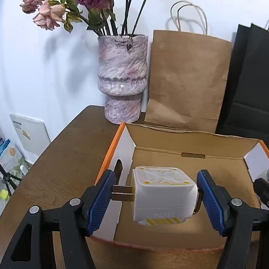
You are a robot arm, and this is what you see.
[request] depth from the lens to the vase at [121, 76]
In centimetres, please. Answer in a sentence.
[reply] The vase at [121, 76] has a depth from the camera of 32.6 cm.
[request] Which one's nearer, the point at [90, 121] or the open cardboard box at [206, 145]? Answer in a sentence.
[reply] Of the open cardboard box at [206, 145] and the point at [90, 121], the one nearer the lens is the open cardboard box at [206, 145].
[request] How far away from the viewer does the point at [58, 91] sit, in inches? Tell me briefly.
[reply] The point at [58, 91] is at a depth of 22.1 in.
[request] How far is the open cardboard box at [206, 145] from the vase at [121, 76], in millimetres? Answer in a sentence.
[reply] A straight line from the open cardboard box at [206, 145] to the vase at [121, 76] would be 244 mm long.
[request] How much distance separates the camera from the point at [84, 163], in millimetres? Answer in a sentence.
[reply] The point at [84, 163] lies at roughly 314 mm from the camera.
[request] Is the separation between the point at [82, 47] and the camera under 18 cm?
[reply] nope
